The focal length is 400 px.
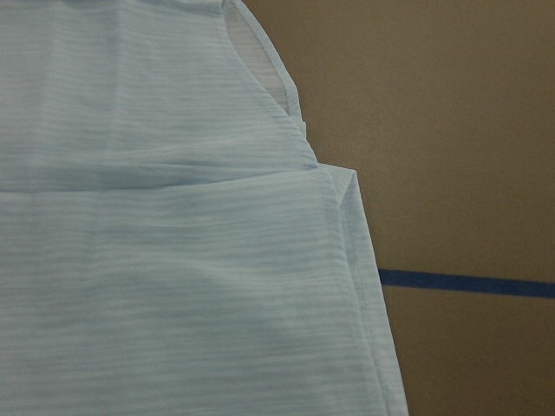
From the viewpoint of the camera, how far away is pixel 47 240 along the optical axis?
227 mm

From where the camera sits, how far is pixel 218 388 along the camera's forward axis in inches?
8.10

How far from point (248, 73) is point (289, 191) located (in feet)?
0.333

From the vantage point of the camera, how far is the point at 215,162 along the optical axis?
0.257 meters

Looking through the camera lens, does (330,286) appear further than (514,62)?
No

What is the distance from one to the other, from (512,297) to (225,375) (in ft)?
0.580

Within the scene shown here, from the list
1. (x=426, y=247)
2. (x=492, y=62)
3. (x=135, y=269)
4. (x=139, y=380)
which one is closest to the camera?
(x=139, y=380)

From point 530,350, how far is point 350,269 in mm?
113

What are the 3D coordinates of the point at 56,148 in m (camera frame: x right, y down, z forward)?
(-0.142, -0.037, 0.256)

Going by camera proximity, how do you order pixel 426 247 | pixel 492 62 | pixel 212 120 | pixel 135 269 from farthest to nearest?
pixel 492 62
pixel 212 120
pixel 426 247
pixel 135 269

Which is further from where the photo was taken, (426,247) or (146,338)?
(426,247)

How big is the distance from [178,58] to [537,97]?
10.75 inches

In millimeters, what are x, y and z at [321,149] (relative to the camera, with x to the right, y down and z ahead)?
(29, -39, 274)

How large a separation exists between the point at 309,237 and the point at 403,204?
0.226 ft

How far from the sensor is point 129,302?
217mm

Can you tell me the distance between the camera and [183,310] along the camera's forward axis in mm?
217

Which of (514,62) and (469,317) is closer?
(469,317)

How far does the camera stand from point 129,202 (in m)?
0.244

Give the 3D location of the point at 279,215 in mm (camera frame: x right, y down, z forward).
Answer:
(1, 5, 245)

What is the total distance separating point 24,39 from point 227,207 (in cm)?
20.2

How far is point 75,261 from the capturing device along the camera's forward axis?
223mm

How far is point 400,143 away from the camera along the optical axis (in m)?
0.280

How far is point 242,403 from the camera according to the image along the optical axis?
204mm
